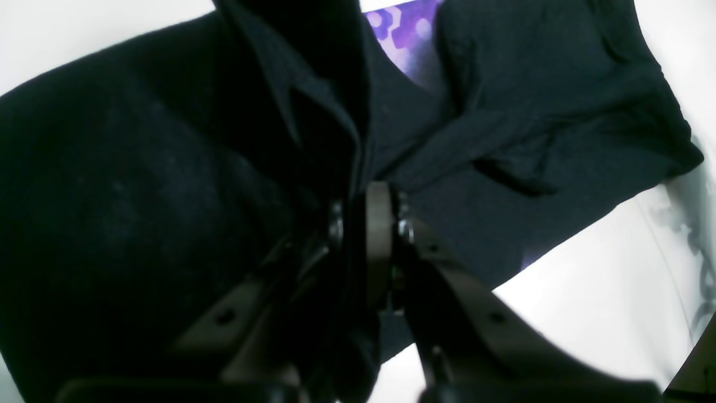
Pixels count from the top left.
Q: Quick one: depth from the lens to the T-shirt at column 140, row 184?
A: The camera is 0.122 m from the T-shirt at column 140, row 184.
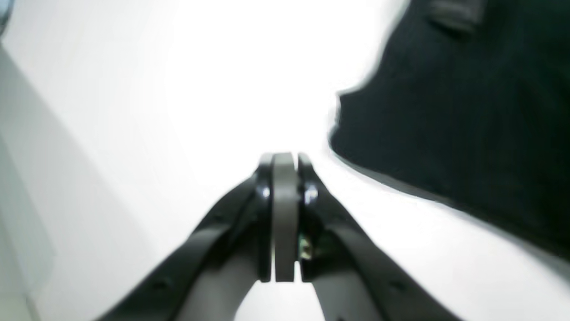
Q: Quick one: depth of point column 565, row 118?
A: The camera is 0.196 m from point column 565, row 118.
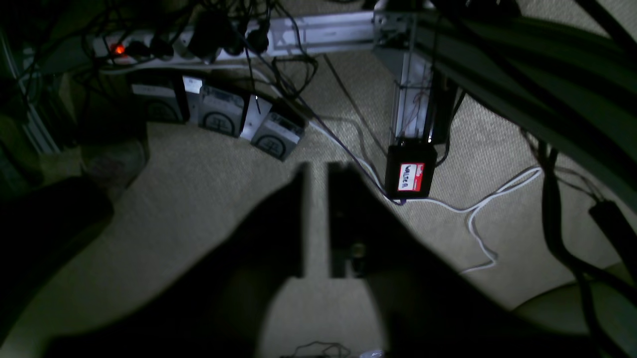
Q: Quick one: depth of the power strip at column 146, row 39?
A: The camera is 0.426 m from the power strip at column 146, row 39.
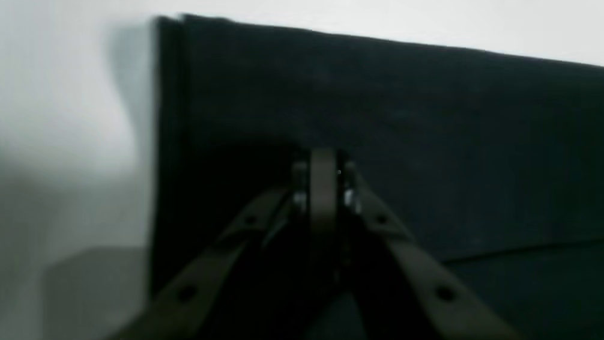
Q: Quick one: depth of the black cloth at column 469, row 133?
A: The camera is 0.142 m from the black cloth at column 469, row 133.
